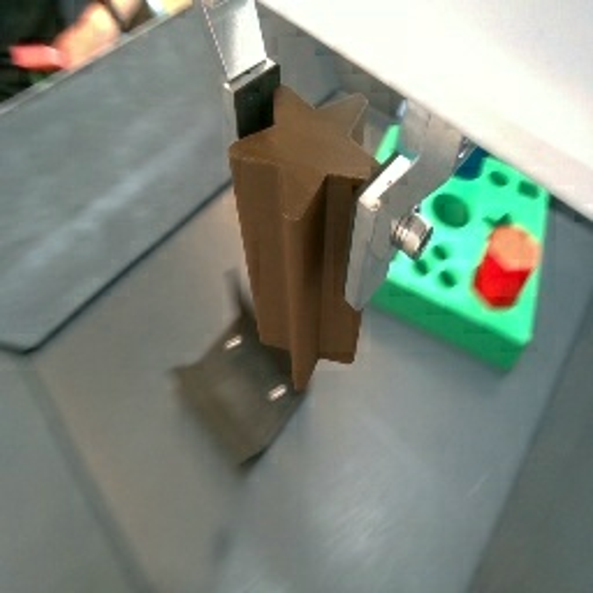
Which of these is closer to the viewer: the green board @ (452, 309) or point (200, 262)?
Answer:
the green board @ (452, 309)
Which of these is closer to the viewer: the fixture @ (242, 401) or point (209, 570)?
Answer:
point (209, 570)
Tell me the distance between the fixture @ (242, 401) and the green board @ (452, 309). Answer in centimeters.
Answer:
about 25.5 centimeters
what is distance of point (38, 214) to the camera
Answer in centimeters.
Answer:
about 47.4 centimeters
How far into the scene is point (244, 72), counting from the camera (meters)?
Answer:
about 0.129 meters
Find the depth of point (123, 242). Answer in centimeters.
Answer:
about 52.2 centimeters
